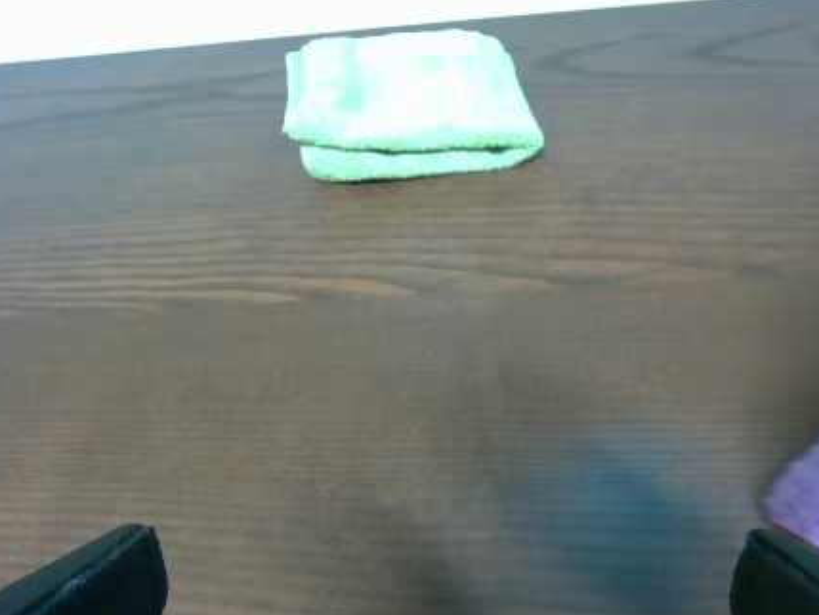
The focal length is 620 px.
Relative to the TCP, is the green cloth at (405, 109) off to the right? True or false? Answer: false
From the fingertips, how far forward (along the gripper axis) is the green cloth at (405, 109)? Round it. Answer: 33 cm
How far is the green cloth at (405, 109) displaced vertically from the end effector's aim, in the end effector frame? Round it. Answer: up 3 cm
